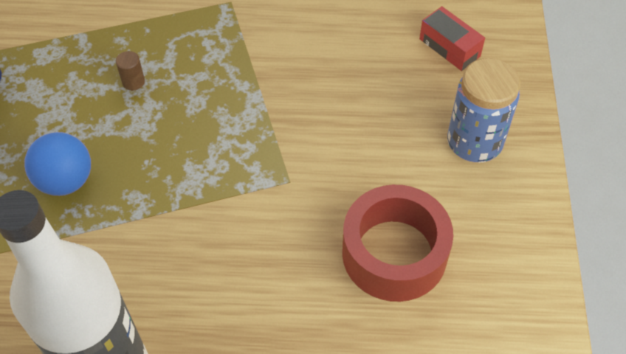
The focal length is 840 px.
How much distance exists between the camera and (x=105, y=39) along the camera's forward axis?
1017 millimetres

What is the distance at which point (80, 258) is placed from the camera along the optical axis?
23.88 inches

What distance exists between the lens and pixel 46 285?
0.586m

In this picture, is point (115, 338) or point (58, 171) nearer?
point (115, 338)

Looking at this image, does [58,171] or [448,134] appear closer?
[58,171]

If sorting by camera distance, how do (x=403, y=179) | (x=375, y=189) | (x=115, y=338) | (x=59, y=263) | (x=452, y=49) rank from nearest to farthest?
1. (x=59, y=263)
2. (x=115, y=338)
3. (x=375, y=189)
4. (x=403, y=179)
5. (x=452, y=49)

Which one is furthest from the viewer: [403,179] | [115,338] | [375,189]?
[403,179]

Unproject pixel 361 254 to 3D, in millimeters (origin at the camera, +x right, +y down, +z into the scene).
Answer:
(46, 74, 802)

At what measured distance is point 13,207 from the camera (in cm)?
53.7

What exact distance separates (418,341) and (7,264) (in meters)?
0.421

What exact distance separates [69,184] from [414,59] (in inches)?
16.70

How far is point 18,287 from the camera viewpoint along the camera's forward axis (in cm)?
59.8

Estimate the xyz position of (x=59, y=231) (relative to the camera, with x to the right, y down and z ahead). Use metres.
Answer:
(-0.264, 0.057, 0.870)

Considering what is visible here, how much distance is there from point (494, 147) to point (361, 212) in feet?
0.564

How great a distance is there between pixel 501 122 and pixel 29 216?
0.499 metres

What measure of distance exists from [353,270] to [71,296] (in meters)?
0.306

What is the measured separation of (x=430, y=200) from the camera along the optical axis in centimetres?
83.5

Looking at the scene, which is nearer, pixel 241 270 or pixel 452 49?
pixel 241 270

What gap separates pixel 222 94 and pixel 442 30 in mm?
268

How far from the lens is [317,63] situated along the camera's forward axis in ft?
3.270

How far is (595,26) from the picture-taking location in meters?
2.041

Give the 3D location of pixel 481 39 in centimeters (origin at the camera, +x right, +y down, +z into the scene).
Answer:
(19.6, -16.0, 97.0)

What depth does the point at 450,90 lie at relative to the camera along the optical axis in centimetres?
97.4
